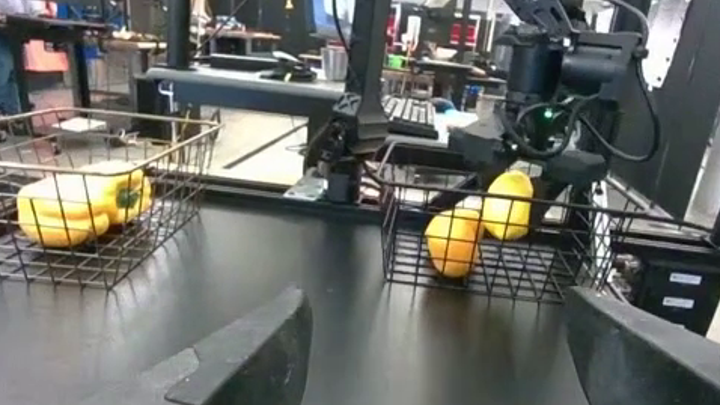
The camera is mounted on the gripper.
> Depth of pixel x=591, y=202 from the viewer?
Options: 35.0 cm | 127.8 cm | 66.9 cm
66.9 cm
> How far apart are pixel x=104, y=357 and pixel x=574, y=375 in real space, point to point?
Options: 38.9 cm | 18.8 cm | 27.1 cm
38.9 cm
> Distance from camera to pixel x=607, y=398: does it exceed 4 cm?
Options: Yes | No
Yes
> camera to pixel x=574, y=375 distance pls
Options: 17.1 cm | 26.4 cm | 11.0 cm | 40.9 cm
40.9 cm
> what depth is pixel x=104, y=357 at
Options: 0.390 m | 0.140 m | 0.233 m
0.390 m
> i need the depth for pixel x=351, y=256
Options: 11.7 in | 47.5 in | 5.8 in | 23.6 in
23.6 in
